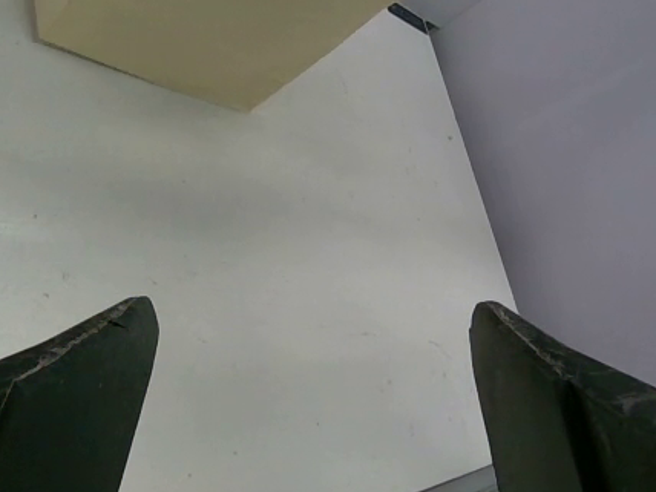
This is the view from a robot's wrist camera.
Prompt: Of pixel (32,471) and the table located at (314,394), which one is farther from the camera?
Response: the table located at (314,394)

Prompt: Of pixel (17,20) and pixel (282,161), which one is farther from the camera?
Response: pixel (282,161)

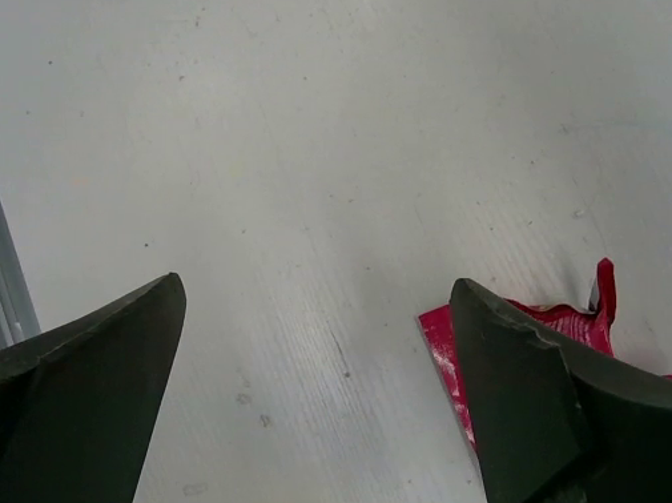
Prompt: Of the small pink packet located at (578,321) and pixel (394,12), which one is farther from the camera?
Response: pixel (394,12)

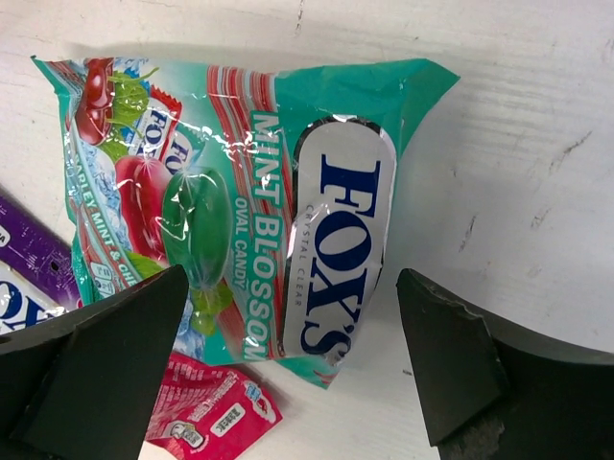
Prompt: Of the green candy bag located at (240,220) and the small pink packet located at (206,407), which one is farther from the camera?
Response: the small pink packet

